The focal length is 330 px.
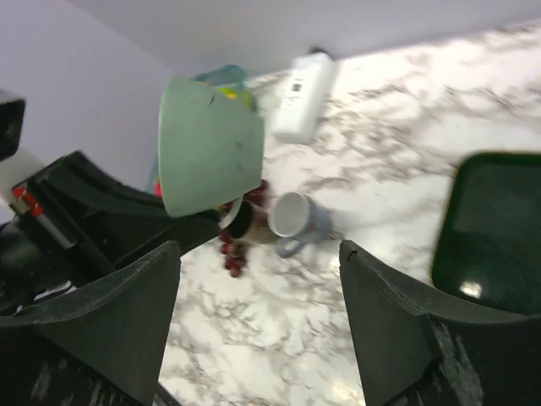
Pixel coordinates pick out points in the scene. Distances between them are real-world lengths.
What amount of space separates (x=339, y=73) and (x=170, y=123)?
515 mm

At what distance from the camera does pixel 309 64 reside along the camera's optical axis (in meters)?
0.61

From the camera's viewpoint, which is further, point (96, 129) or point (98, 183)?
point (96, 129)

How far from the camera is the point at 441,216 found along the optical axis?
0.42m

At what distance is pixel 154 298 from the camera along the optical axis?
115mm

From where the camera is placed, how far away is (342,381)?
0.44 metres

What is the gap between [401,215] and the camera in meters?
0.46

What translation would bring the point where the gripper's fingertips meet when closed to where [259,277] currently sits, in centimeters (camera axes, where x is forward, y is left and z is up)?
(44.3, 1.7, -11.0)

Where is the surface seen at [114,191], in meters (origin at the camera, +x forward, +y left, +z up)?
(0.240, 0.115, 0.010)

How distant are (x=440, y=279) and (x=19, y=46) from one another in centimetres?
85.4

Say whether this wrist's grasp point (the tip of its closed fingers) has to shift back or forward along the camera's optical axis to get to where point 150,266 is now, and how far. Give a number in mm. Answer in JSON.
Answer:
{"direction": "back", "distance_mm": 37}

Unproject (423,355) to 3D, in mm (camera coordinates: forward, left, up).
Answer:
(68, -31, -31)

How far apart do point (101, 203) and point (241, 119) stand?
111mm

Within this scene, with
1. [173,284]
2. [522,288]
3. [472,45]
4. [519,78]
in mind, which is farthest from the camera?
[472,45]

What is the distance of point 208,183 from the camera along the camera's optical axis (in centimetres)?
20.0

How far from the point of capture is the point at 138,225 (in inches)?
9.21

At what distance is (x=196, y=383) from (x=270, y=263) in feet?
0.89

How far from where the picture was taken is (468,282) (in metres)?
0.38

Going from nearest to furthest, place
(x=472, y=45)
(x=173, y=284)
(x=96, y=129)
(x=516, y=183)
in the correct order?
(x=173, y=284) < (x=516, y=183) < (x=472, y=45) < (x=96, y=129)

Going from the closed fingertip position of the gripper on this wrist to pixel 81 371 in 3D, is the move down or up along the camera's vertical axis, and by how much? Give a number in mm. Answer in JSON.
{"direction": "down", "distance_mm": 17}

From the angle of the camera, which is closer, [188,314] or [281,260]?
[281,260]

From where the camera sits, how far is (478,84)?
0.45 m

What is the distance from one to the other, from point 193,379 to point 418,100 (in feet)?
2.05

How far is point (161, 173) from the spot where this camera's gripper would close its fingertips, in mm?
80

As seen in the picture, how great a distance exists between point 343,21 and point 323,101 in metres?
0.14

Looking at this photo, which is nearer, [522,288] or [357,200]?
[522,288]

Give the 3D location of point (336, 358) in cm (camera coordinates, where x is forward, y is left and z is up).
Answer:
(45.7, -8.9, -21.2)
